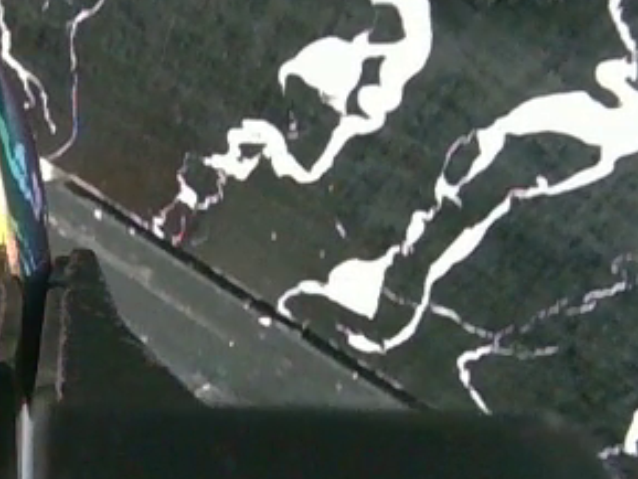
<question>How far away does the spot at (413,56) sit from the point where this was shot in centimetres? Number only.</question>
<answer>18.6</answer>
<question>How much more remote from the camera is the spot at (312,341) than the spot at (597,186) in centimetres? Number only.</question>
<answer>7.0</answer>
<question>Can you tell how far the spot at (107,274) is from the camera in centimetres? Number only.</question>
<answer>28.0</answer>
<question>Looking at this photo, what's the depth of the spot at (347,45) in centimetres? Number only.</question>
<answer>19.0</answer>
